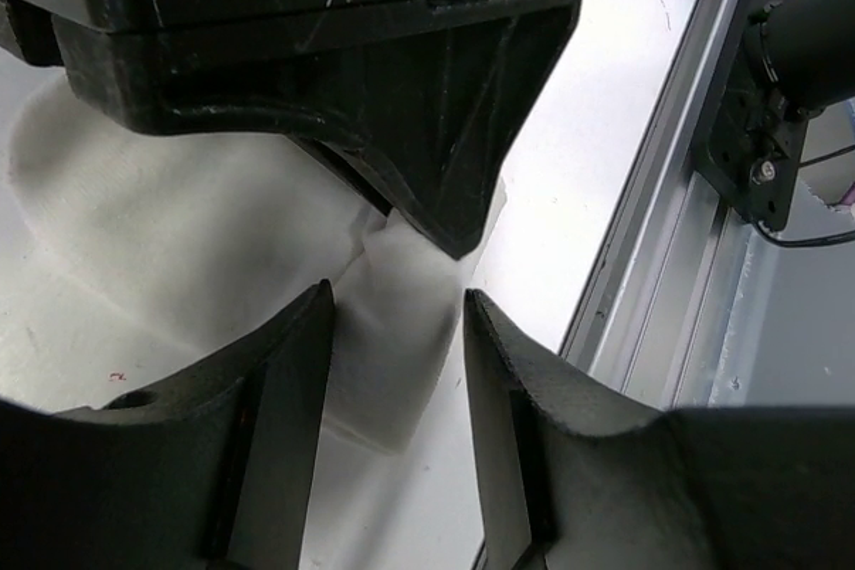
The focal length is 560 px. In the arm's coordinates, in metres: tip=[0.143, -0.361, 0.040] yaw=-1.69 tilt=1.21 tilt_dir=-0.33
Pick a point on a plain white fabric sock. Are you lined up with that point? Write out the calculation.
Plain white fabric sock: pixel (199, 233)
Where the gripper would land, going straight down: (386, 302)
Offset right in the image ≈ -0.049 m
Offset up in the image ≈ 0.018 m
Image right, in the arm's axes = (cos(yaw), sin(yaw)) = (cos(-1.69), sin(-1.69)) = (-0.119, -0.993)
Image up, in the arm's axes = (-sin(yaw), cos(yaw)) = (0.993, -0.119)
Move = offset right × image right + offset up × image up = -0.049 × (-0.119, -0.993) + 0.018 × (0.993, -0.119) = (0.024, 0.047) m
New position = tip + move = (0.143, -0.361) + (0.024, 0.047) = (0.167, -0.314) m
Length of the move = √(0.024² + 0.047²) = 0.053 m
Lined up (within 0.02 m)? 0.053 ≥ 0.02, so no
